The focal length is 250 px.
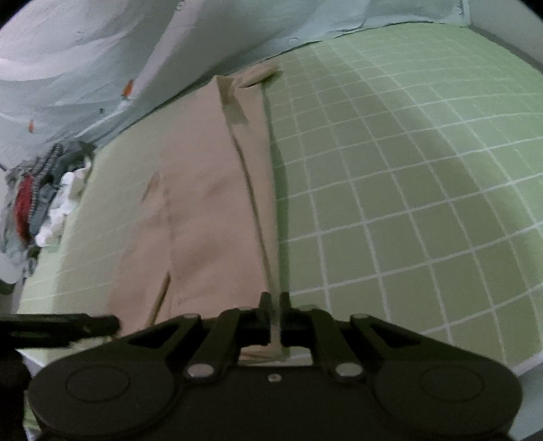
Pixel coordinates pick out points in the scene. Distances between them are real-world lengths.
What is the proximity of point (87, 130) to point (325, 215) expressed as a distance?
0.786 metres

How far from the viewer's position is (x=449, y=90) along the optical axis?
226mm

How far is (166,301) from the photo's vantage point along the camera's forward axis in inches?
7.43

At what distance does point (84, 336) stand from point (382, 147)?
30.1 centimetres

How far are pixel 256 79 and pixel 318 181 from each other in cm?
26.9

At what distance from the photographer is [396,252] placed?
16.2 cm

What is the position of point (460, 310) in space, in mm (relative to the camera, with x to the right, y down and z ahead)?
(116, 48, 124)

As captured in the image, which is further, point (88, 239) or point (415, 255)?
point (88, 239)

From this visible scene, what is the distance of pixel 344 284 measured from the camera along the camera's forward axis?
16.6 cm

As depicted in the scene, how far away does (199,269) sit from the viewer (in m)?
0.190

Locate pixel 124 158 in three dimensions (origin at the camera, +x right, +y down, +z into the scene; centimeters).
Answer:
(-34.7, -17.3, 47.3)

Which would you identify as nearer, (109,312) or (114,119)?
(109,312)

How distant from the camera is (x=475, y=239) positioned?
141 millimetres

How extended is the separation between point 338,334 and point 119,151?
0.660 metres

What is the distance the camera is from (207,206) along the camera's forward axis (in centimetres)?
23.1

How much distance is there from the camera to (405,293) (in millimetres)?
146

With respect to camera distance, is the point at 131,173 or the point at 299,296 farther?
the point at 131,173

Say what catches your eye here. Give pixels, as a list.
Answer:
- pale blue printed cloth (101,51)
